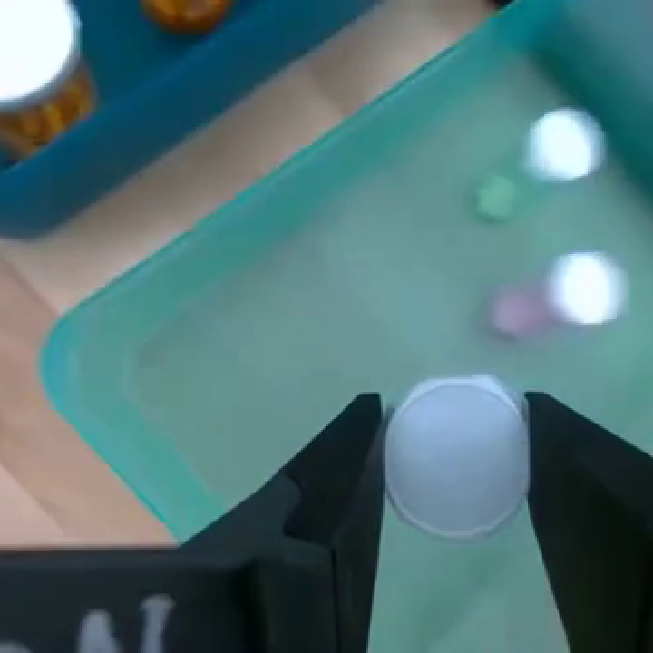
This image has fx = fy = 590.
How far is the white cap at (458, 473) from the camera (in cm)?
9.3
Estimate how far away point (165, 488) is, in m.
0.20
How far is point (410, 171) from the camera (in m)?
0.25
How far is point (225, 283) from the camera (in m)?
0.23
